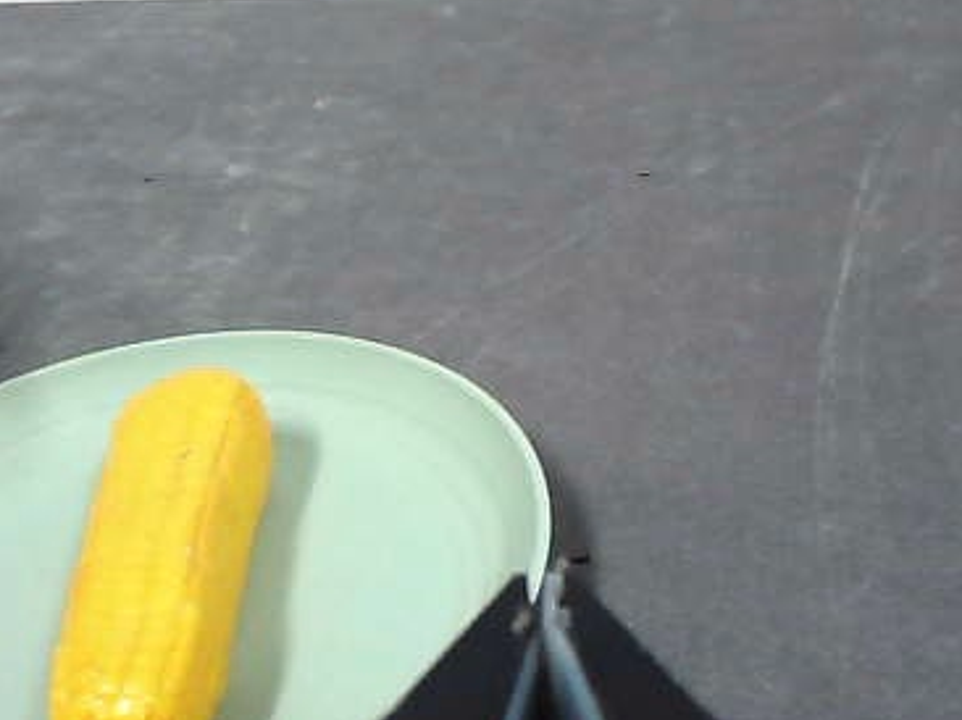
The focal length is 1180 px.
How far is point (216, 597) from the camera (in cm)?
27.0
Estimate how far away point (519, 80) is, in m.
0.617
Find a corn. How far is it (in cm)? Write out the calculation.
Location: (140, 668)
Opposite edges: (78, 567), (240, 603)
Size in pixels = √((240 - 78)² + (603 - 567)²) = 166 px
Physical size ≈ 3.6 cm
Depth = focal length × physical size / size in pixels = 1180 × 3.6 / 166 = 25.6 cm
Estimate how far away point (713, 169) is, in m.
0.510
